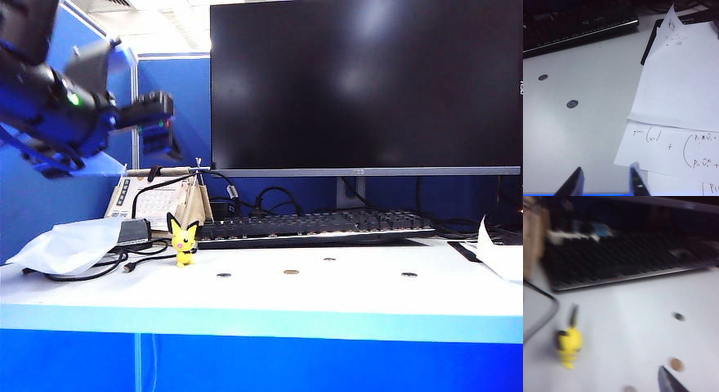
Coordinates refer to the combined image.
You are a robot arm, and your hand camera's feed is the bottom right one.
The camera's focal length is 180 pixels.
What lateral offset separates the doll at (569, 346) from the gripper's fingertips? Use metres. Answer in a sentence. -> Taken left-right from the claw, the doll at (569, 346) is located 0.031 m to the left.
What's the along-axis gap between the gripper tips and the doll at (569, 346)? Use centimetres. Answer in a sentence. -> In the pointing direction, the distance still to close between the jaws and the doll at (569, 346) is 9.2 cm.
